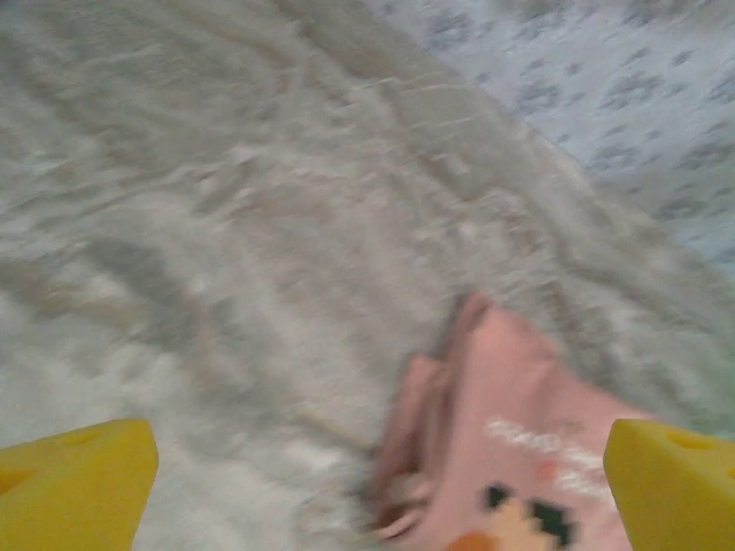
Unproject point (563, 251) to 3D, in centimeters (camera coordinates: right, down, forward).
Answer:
(19.7, -2.5, 46.5)

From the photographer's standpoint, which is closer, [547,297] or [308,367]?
[308,367]

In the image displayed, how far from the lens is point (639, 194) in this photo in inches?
20.89

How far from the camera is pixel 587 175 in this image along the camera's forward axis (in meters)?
0.522

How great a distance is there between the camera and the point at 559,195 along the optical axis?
48.9cm

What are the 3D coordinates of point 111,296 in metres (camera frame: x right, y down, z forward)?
(-0.157, 0.012, 0.269)

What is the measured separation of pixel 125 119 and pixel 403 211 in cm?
21.7

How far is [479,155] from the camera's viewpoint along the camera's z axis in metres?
0.449

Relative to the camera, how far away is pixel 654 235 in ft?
1.803

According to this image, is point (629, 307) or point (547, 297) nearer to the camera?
point (547, 297)

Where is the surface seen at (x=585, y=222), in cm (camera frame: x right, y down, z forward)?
(23.4, -6.0, 49.6)

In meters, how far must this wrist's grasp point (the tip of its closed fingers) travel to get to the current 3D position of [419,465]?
0.242

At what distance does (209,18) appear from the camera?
0.354m

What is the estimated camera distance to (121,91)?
306 millimetres

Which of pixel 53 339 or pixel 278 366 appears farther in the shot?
pixel 278 366

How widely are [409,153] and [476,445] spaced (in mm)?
252

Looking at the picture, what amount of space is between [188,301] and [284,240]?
0.080 metres

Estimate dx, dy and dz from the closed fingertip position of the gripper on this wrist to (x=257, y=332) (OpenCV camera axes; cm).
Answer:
(-7.9, 0.3, 21.0)

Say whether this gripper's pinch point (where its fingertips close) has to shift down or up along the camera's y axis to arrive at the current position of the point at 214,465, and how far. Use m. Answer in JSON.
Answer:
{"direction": "down", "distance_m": 0.079}

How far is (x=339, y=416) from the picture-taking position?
0.311m

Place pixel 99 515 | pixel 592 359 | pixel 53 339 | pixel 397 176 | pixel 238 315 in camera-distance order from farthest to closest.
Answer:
1. pixel 592 359
2. pixel 397 176
3. pixel 238 315
4. pixel 53 339
5. pixel 99 515

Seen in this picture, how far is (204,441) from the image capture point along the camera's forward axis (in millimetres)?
270

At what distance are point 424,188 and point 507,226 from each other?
3.78 inches

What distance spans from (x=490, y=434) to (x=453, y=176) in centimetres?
23.1

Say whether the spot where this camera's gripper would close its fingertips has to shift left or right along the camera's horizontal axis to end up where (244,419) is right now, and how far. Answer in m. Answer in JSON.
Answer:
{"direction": "left", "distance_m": 0.083}

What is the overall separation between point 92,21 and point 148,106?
7.1cm

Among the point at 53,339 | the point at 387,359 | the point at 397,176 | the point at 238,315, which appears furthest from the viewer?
the point at 397,176
